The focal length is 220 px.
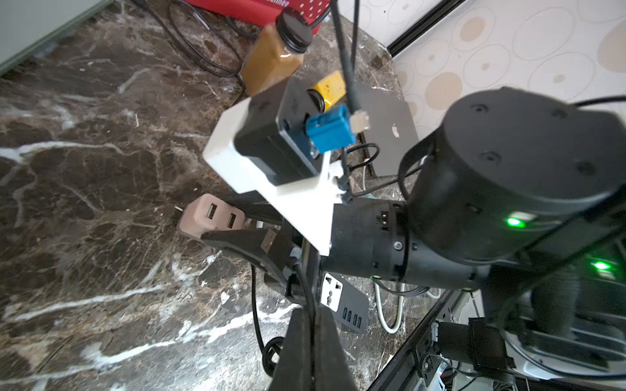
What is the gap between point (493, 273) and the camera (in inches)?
5.60

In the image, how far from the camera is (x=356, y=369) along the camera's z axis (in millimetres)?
315

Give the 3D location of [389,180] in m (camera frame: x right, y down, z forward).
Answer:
(0.185, -0.033, 0.512)

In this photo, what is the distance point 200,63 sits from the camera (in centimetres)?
27.0

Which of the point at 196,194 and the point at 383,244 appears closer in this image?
the point at 383,244

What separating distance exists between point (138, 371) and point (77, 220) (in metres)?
0.12

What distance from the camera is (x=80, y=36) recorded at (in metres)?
0.20

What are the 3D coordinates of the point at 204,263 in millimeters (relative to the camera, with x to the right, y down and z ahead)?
(-106, 64, 220)

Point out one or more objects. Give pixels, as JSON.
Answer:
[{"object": "black cable", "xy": [304, 287]}]

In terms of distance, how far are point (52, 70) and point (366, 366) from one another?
0.47 metres

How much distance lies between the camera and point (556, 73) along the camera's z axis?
0.53 m

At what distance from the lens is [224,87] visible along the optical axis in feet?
0.94

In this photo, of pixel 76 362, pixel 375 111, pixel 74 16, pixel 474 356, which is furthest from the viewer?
pixel 375 111

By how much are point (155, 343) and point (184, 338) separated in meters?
0.02

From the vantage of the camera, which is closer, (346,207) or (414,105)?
(346,207)

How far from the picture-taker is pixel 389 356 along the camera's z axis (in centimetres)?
36.7

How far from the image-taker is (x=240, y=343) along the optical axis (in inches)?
8.81

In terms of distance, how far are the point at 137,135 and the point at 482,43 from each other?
2.789 feet
